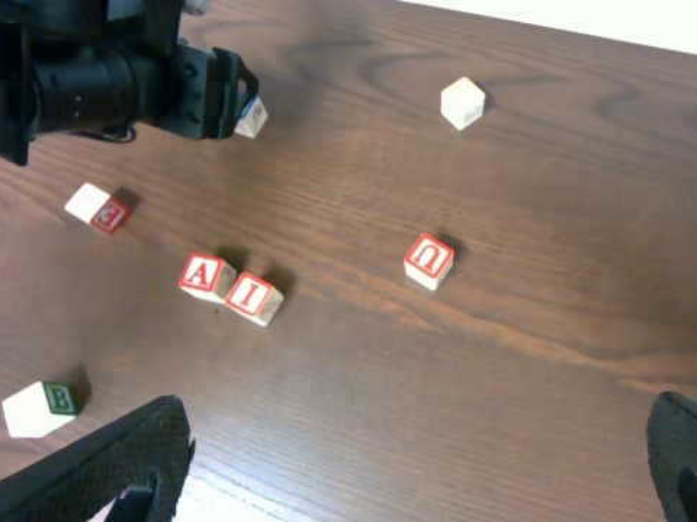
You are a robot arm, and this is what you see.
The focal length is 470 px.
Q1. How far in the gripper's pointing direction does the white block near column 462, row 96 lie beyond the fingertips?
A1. 0.389 meters

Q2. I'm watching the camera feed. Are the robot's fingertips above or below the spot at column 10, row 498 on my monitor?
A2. Above

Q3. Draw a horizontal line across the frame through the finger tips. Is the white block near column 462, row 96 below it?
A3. No

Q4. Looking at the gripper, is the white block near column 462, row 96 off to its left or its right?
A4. Right

